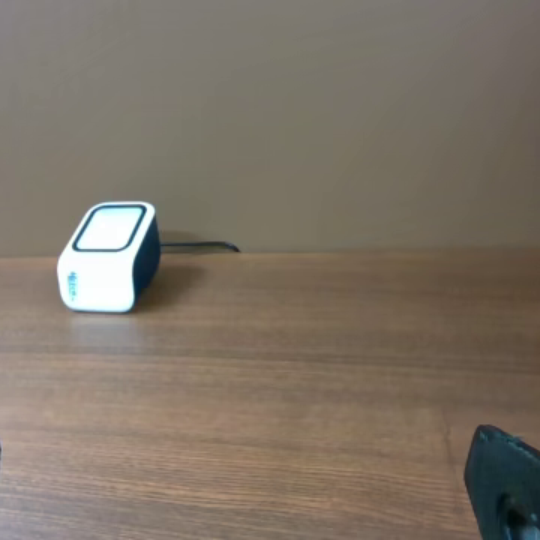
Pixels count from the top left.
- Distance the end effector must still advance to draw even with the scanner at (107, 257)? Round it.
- about 40cm
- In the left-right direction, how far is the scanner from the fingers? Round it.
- 14cm left
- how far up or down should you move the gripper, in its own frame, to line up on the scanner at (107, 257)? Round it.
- 13cm down
